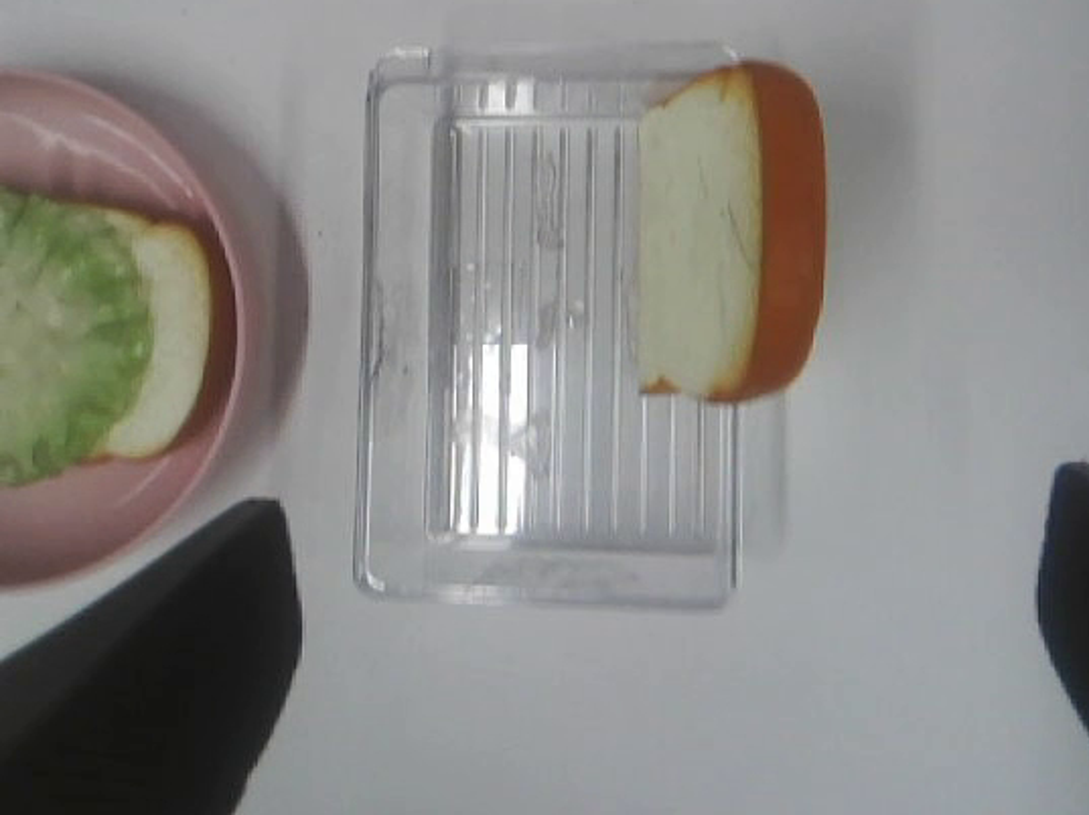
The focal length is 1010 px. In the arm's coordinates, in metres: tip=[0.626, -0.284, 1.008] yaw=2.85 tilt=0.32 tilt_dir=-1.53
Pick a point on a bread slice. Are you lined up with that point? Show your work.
Bread slice: pixel (733, 146)
Where the gripper would land: (700, 358)
Offset right in the picture ≈ 0.009 m
Offset up in the picture ≈ 0.062 m
Picture right, in the arm's axes = (cos(yaw), sin(yaw)) = (cos(2.85), sin(2.85)) = (-0.958, 0.287)
Picture up, in the arm's axes = (-sin(yaw), cos(yaw)) = (-0.287, -0.958)
Move = offset right * picture right + offset up * picture up = 0.009 * (-0.958, 0.287) + 0.062 * (-0.287, -0.958) = (-0.026, -0.057) m
New position = tip + move = (0.626, -0.284) + (-0.026, -0.057) = (0.600, -0.341) m
Length of the move = sqrt((-0.026)^2 + (-0.057)^2) = 0.063 m
Lined up (within 0.02 m)? 0.063 >= 0.02, so no
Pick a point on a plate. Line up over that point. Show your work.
Plate: pixel (74, 144)
Where the gripper would land: (700, 358)
Offset right in the picture ≈ -0.257 m
Offset up in the picture ≈ 0.071 m
Picture right, in the arm's axes = (cos(yaw), sin(yaw)) = (cos(2.85), sin(2.85)) = (-0.958, 0.287)
Picture up, in the arm's axes = (-sin(yaw), cos(yaw)) = (-0.287, -0.958)
Move = offset right * picture right + offset up * picture up = -0.257 * (-0.958, 0.287) + 0.071 * (-0.287, -0.958) = (0.226, -0.142) m
New position = tip + move = (0.626, -0.284) + (0.226, -0.142) = (0.852, -0.426) m
Length of the move = sqrt(0.226^2 + (-0.142)^2) = 0.267 m
Lined up to begin with (within 0.02 m)? 0.267 >= 0.02, so no
